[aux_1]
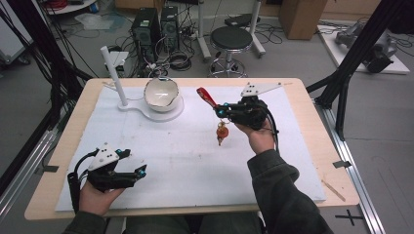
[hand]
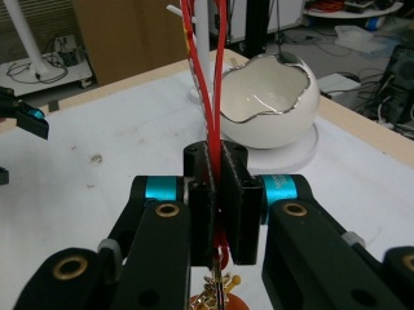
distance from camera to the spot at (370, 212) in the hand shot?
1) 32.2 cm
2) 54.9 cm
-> 1)
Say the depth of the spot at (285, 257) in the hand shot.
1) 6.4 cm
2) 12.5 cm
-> 1)
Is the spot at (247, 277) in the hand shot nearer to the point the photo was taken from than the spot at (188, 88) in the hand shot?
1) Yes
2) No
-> 1)
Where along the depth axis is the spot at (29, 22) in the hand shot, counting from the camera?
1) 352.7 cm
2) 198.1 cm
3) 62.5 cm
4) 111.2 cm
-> 2)
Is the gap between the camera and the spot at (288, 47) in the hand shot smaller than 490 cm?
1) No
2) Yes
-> 2)
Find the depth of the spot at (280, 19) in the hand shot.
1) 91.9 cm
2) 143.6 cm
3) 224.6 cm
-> 3)
